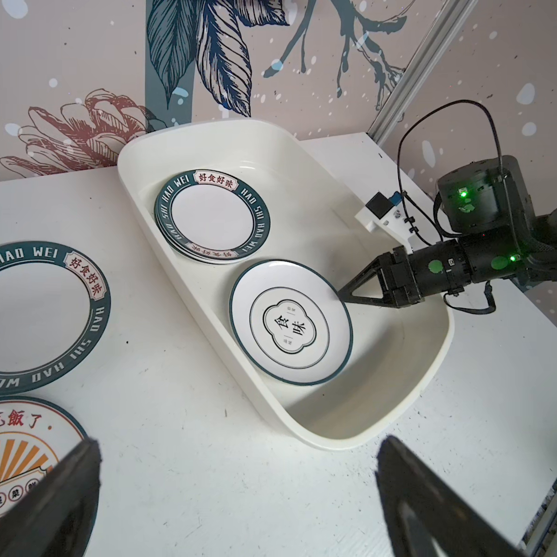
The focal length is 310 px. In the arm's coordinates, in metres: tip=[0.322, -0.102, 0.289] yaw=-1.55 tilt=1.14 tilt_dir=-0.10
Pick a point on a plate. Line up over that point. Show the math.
Plate: pixel (290, 320)
Where the gripper would land: (166, 508)
Gap right in the image ≈ 0.148 m
Gap up in the image ≈ 0.205 m
Image right, in the arm's axes = (cos(yaw), sin(yaw)) = (cos(-1.55), sin(-1.55)) = (0.021, -1.000)
Image up, in the arm's axes = (-sin(yaw), cos(yaw)) = (1.000, 0.021)
Move = gap right × image right + gap up × image up = 0.148 × (0.021, -1.000) + 0.205 × (1.000, 0.021) = (0.208, -0.144) m
Goal = tip + move = (0.322, -0.102) + (0.208, -0.144) = (0.530, -0.246) m
Length of the move = √(0.208² + (-0.144)²) = 0.253 m
Already lined up (within 0.02 m)? 0.253 ≥ 0.02, so no
